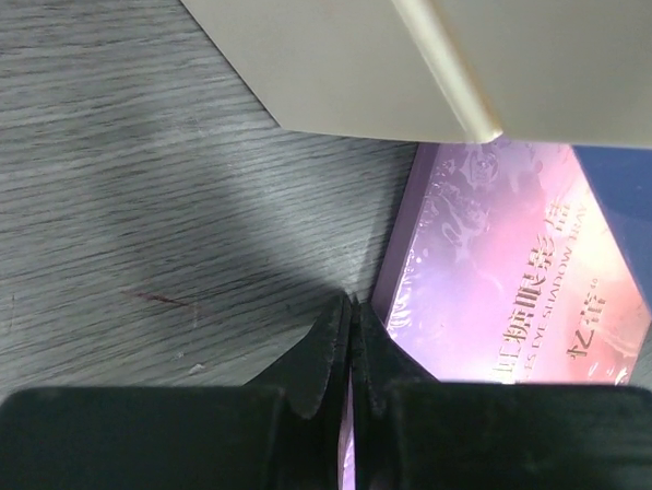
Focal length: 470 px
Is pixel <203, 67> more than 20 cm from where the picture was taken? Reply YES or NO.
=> NO
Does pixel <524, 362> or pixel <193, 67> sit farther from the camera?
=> pixel <524, 362>
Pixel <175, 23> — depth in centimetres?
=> 11.3
